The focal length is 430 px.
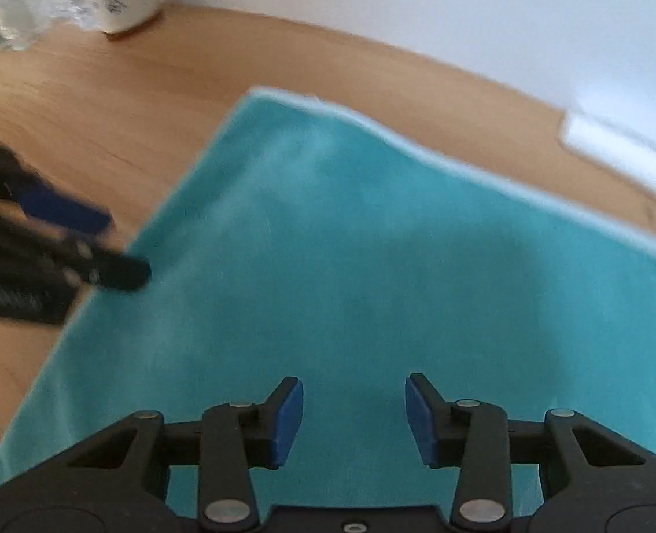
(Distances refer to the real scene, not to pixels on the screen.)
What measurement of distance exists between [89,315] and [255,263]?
0.10 m

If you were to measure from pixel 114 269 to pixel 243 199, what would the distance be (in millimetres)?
80

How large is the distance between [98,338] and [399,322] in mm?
153

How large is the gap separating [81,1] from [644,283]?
0.55m

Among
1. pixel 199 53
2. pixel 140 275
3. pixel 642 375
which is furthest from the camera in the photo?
pixel 199 53

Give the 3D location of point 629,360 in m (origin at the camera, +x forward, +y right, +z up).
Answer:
(0.170, 0.146, -0.045)

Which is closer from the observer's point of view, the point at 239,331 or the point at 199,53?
the point at 239,331

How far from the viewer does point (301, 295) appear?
7.98 inches

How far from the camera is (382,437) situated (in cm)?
16.8

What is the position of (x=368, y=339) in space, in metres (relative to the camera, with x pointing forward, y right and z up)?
(0.190, 0.018, -0.033)

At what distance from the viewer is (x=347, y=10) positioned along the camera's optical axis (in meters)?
0.32

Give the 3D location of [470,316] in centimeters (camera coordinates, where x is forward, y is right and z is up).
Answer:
(19.1, 6.5, -2.3)

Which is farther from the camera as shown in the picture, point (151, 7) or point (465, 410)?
point (151, 7)

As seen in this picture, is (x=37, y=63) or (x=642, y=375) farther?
(x=37, y=63)

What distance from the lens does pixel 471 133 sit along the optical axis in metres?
0.25

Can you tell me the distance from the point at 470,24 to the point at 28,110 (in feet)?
1.33

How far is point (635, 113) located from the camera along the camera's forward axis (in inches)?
9.55

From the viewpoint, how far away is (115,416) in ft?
0.58

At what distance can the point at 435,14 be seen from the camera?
0.929 feet

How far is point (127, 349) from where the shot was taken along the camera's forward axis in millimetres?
196

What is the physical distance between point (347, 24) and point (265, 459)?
348mm

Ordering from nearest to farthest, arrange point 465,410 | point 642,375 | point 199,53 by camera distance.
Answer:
1. point 465,410
2. point 642,375
3. point 199,53

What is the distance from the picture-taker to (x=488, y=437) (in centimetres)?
7.8
